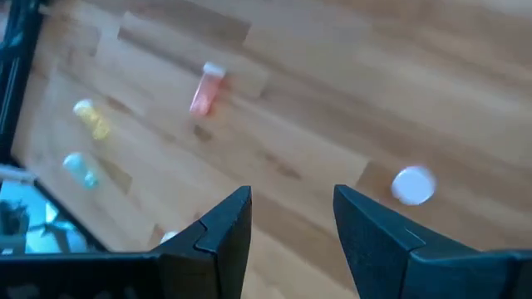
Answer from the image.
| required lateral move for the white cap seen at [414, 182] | right |
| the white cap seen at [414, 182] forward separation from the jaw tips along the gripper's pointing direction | 8.3 cm |
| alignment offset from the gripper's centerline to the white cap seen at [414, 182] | right 9.6 cm / down 3.7 cm |
